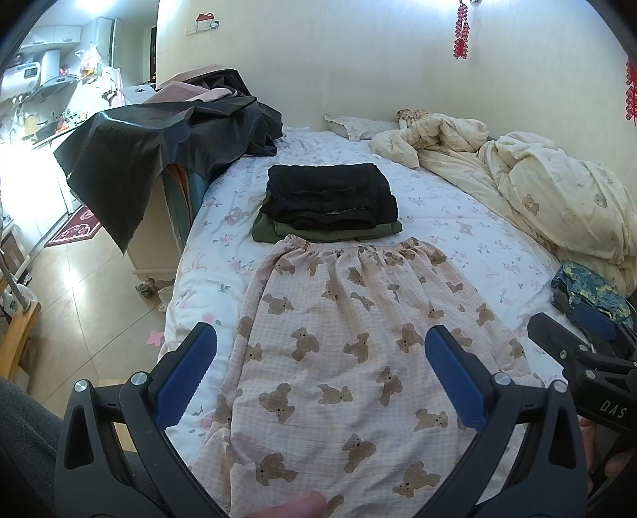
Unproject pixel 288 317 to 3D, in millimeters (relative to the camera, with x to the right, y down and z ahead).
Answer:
(-43, 85, 330)

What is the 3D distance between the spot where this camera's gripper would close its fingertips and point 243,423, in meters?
0.17

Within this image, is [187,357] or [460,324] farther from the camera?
[460,324]

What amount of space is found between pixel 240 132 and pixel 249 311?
0.75 meters

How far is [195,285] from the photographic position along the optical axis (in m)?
0.36

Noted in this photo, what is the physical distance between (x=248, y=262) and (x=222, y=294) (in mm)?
95

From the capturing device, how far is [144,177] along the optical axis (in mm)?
402

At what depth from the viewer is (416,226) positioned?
23.24 inches

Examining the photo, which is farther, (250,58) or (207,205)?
(250,58)

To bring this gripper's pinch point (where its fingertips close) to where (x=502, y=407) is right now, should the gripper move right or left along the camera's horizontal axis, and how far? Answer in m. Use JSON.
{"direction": "right", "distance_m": 0.053}

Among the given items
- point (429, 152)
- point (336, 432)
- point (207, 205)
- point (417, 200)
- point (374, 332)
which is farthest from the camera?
point (429, 152)

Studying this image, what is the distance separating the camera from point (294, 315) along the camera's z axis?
13.16 inches

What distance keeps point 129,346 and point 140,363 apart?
0.11 m

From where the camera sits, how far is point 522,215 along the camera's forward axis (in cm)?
61.9

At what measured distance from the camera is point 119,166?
0.41 meters

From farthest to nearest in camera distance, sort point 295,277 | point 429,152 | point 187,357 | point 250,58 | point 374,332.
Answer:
point 250,58 > point 429,152 > point 295,277 > point 374,332 > point 187,357

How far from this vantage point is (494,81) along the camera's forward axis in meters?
0.98

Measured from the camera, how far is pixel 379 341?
0.990 feet

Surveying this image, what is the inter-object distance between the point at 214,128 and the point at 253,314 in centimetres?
55.0

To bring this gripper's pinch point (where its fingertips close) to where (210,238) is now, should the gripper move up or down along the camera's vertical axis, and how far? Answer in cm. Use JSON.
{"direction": "up", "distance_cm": 7.0}

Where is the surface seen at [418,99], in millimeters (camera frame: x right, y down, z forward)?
(753, -1193, 1489)

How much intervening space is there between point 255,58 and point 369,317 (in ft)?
5.44

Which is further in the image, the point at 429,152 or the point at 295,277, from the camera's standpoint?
the point at 429,152

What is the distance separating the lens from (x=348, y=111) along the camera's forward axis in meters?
1.51

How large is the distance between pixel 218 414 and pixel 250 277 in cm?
23.9

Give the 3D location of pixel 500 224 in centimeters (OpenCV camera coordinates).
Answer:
(59.9, -10.3, 64.9)

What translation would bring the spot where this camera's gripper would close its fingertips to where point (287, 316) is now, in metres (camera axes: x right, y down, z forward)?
(-0.044, 0.049, 0.199)
